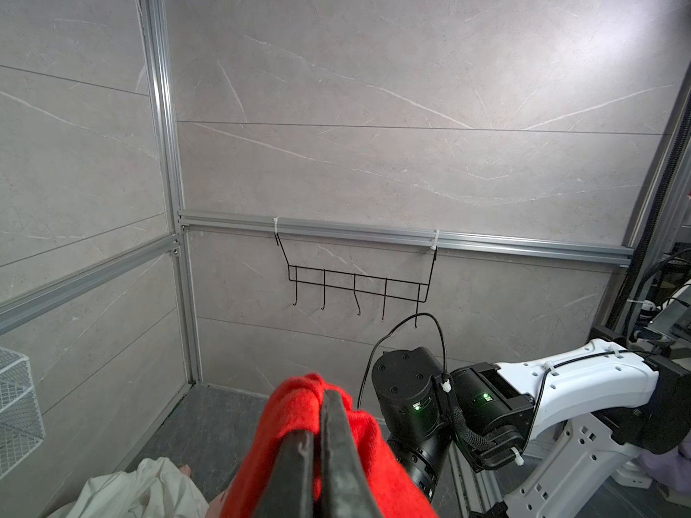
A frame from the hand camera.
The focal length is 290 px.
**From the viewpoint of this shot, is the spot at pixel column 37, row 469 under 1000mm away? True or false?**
true

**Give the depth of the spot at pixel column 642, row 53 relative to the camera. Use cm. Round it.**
53cm

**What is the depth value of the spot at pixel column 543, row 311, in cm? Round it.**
70cm

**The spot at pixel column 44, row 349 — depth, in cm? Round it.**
44cm

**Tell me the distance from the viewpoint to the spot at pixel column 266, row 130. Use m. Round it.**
0.63m

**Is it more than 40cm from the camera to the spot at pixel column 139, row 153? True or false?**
true

